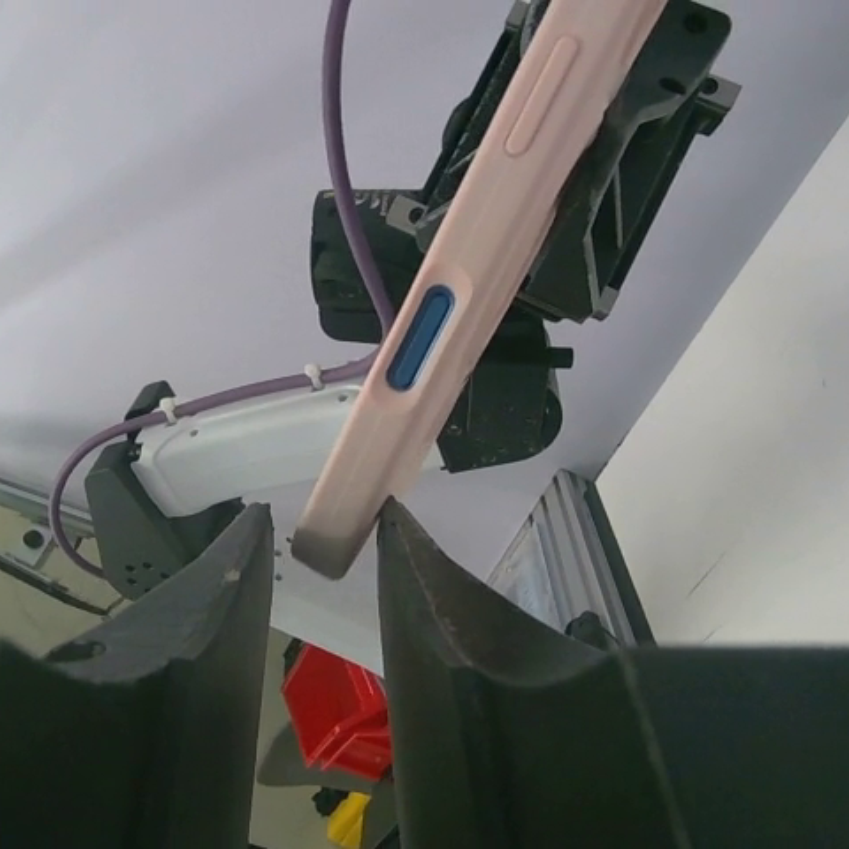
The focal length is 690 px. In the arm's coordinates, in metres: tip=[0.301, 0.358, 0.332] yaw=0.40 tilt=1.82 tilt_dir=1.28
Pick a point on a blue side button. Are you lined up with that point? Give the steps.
Blue side button: pixel (430, 317)
Spot straight below the gripper: right of the picture
Offset right in the picture ≈ 0.047 m (measured in the arm's xy plane; from this camera angle, the point appears left of the landing spot)
Offset up in the picture ≈ -0.013 m
Picture right, in the arm's axes = (cos(yaw), sin(yaw)) = (cos(0.40), sin(0.40)) = (0.921, 0.389)
Picture up, in the arm's axes = (-sin(yaw), cos(yaw)) = (-0.389, 0.921)
Move = offset right × picture right + offset up × picture up = 0.047 × (0.921, 0.389) + (-0.013) × (-0.389, 0.921) = (0.048, 0.006) m
New position = tip + move = (0.301, 0.358) + (0.048, 0.006) = (0.349, 0.364) m
Length of the move = √(0.048² + 0.006²) = 0.048 m
Lined up (within 0.02 m)? 0.048 ≥ 0.02, so no
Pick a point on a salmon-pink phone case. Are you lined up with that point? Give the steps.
Salmon-pink phone case: pixel (584, 48)
Spot straight below the gripper: right of the picture
Offset right in the picture ≈ 0.096 m (measured in the arm's xy plane; from this camera angle, the point appears left of the landing spot)
Offset up in the picture ≈ -0.023 m
Picture right, in the arm's axes = (cos(yaw), sin(yaw)) = (cos(0.40), sin(0.40)) = (0.921, 0.389)
Picture up, in the arm's axes = (-sin(yaw), cos(yaw)) = (-0.389, 0.921)
Move = offset right × picture right + offset up × picture up = 0.096 × (0.921, 0.389) + (-0.023) × (-0.389, 0.921) = (0.097, 0.016) m
New position = tip + move = (0.301, 0.358) + (0.097, 0.016) = (0.398, 0.374) m
Length of the move = √(0.097² + 0.016²) = 0.098 m
Lined up (within 0.02 m)? 0.098 ≥ 0.02, so no
